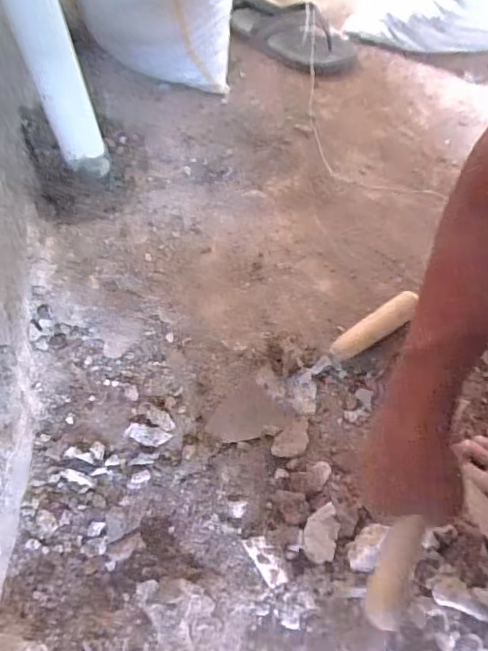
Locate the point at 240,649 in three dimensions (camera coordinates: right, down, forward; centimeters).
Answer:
(-0.4, 30.8, 47.4)

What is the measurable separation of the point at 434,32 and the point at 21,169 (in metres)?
0.718

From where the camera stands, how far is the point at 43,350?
1.927 feet

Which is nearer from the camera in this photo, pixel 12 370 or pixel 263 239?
pixel 12 370

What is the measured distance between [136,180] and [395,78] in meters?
0.504

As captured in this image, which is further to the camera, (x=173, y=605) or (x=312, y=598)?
(x=312, y=598)

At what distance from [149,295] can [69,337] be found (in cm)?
11.3

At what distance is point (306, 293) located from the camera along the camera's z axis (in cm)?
65.7

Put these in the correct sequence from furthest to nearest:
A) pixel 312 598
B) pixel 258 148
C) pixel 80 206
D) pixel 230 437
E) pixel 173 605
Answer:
pixel 258 148, pixel 80 206, pixel 230 437, pixel 312 598, pixel 173 605

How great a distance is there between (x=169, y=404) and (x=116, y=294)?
0.532 ft

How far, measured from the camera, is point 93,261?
0.636 metres

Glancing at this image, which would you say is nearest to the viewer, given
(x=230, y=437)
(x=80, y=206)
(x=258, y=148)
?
(x=230, y=437)

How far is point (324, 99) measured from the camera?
825 millimetres

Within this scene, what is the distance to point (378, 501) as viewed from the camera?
38.3cm

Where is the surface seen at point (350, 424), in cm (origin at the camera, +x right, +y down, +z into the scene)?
(12.8, 11.9, 59.1)

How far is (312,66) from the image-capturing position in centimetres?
83.9

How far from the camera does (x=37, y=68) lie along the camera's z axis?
1.818ft

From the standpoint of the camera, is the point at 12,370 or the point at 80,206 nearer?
the point at 12,370

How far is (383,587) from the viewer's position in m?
0.380

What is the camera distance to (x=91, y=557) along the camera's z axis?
1.582ft

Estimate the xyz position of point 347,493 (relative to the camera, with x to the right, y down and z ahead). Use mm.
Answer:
(115, 187, 550)

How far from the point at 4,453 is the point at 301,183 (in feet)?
1.796

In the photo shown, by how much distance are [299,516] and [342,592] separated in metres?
0.078
